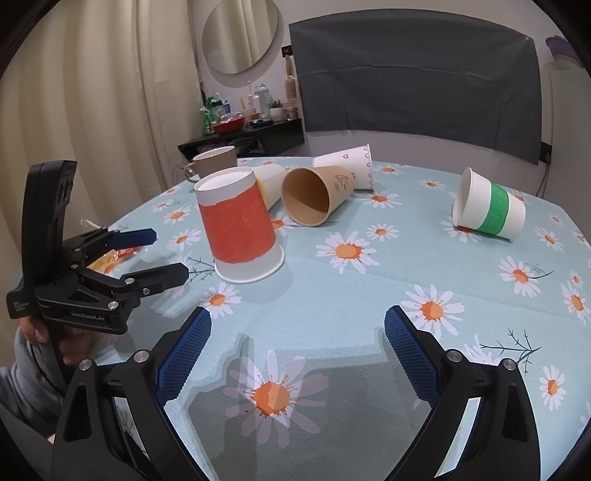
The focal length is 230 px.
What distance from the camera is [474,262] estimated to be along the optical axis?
18.1 cm

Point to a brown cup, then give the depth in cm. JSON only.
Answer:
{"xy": [314, 196], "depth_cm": 30.5}

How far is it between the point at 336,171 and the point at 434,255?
157mm

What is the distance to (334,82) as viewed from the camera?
0.826 metres

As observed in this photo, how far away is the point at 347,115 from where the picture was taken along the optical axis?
0.896 m

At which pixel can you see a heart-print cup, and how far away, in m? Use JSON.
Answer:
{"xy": [349, 165], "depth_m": 0.307}

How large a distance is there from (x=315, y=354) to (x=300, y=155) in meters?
1.147

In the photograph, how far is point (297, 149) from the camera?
43.98 inches

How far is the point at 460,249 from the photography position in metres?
0.201

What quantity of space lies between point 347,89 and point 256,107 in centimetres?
50.1

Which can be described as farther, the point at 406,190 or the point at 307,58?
the point at 307,58

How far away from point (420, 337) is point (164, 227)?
38.1 cm

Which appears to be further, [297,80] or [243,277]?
[297,80]

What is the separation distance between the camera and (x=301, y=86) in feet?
2.991

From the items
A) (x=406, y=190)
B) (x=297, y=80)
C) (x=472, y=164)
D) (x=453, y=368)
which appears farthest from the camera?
(x=297, y=80)

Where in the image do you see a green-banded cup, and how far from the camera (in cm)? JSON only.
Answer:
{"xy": [488, 209], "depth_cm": 18.3}

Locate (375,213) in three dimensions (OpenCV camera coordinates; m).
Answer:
(0.105, -0.043, 0.281)

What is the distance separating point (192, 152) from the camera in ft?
3.828

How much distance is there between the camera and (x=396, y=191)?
13.10 inches

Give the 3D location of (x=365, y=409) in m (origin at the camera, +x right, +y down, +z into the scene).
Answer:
(0.041, 0.095, 0.103)
